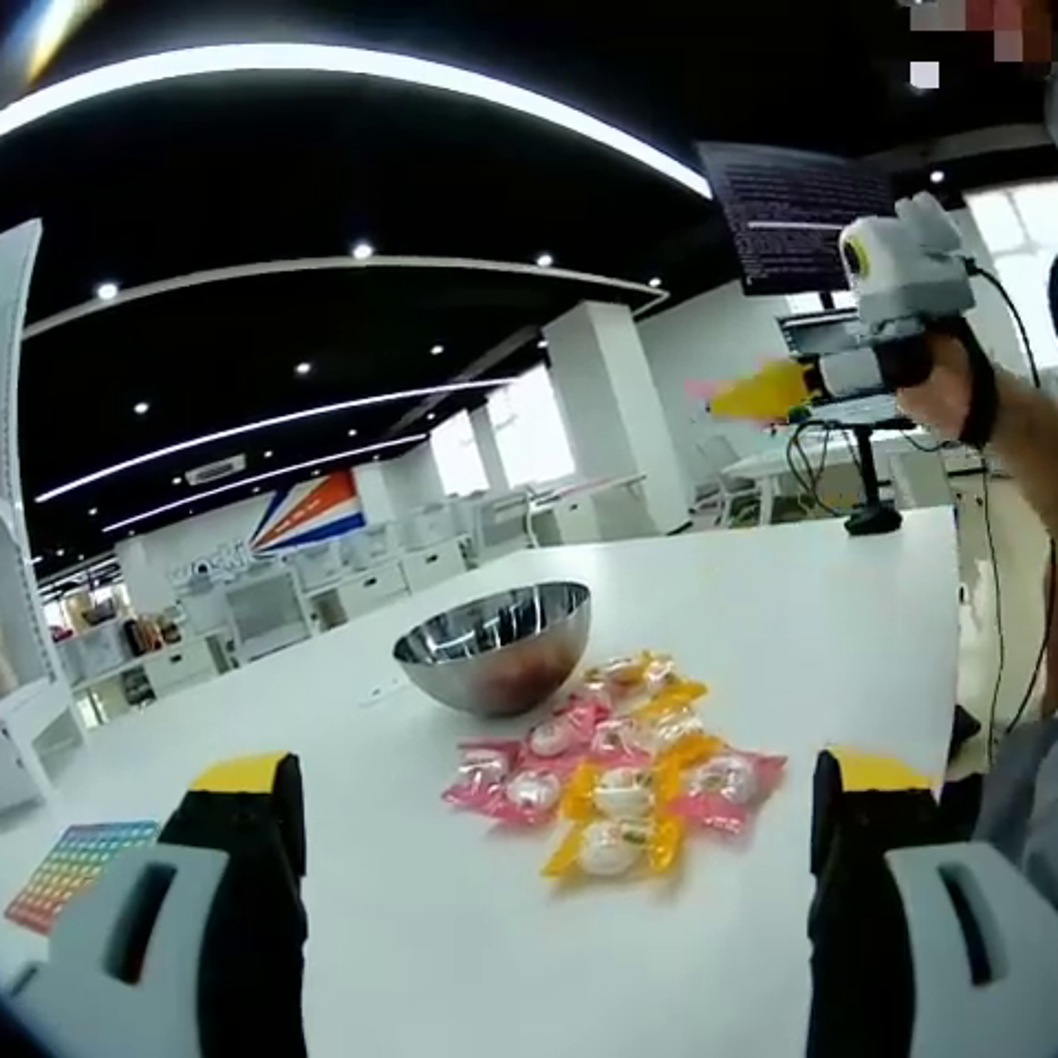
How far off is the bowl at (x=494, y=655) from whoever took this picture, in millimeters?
That's 354 mm.

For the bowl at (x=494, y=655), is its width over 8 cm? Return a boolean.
true

